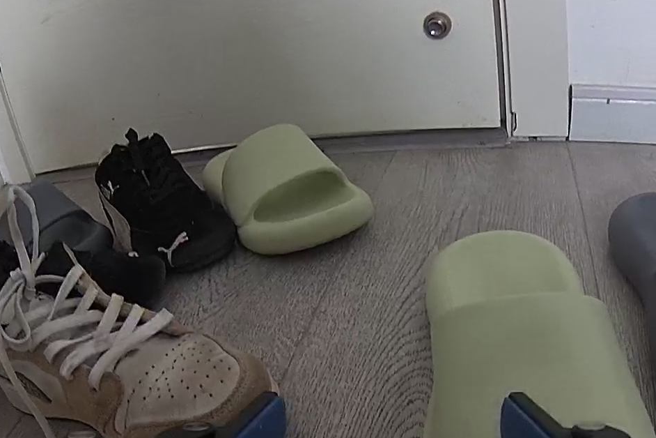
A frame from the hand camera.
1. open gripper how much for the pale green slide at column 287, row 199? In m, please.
0.097 metres.
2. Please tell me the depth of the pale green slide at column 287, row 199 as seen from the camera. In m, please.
0.418 metres.
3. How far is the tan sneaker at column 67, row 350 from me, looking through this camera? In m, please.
0.225 metres.
